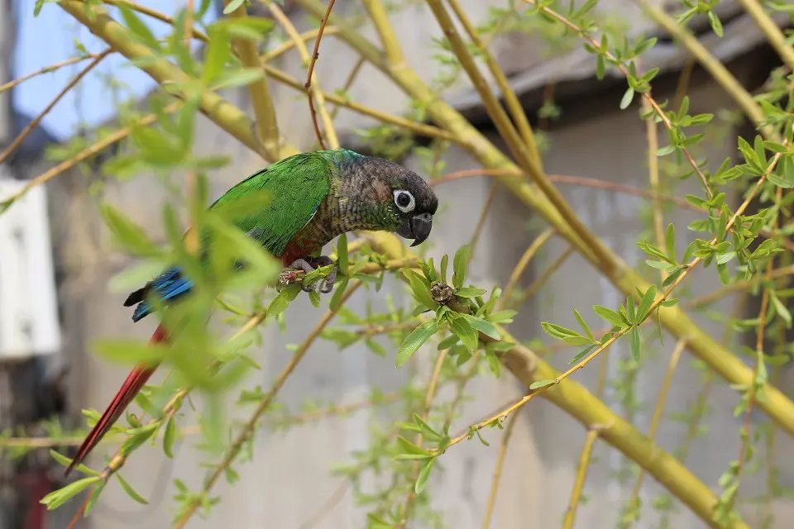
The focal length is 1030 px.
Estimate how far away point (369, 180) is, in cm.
52.3
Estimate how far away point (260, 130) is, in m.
0.525
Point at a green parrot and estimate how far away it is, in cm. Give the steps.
Location: (294, 231)
Edge pixels: (66, 469), (400, 165)
Apparent size = sqrt((400 - 66)^2 + (469 - 165)^2) = 452 px
Real size ≈ 23.0 cm
Distance = focal length * real size / apparent size = 1030 * 23.0 / 452 = 52.4 cm
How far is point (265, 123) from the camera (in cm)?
52.2
